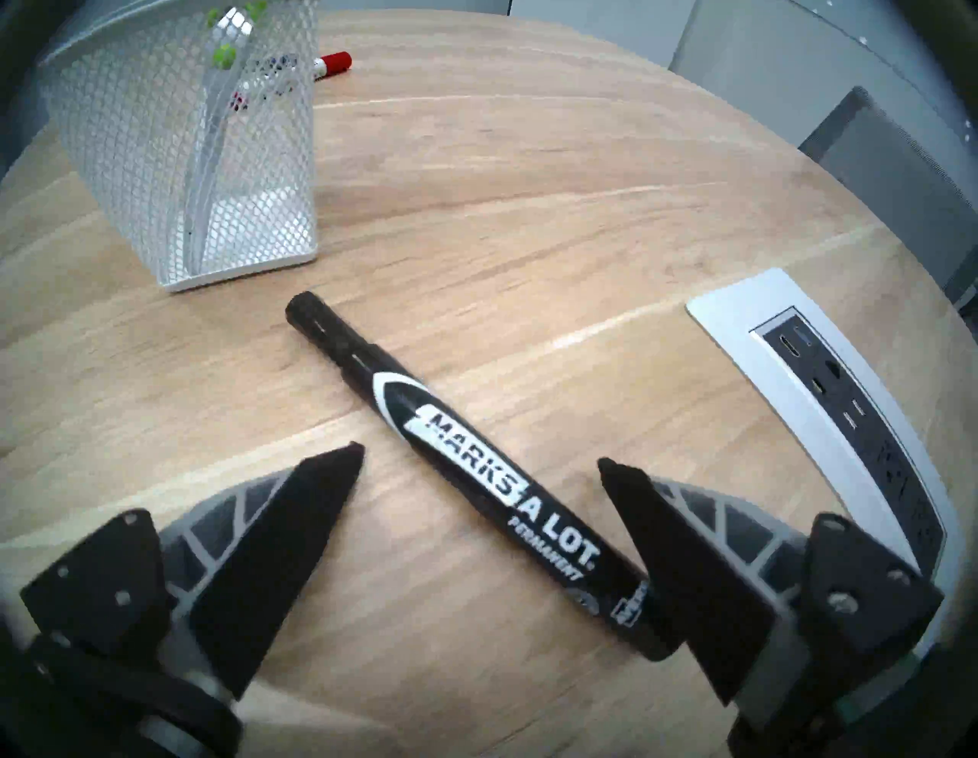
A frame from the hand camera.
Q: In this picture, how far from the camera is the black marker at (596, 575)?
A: Around 9.1 cm.
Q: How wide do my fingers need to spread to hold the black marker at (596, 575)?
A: It measures about 1.5 cm.
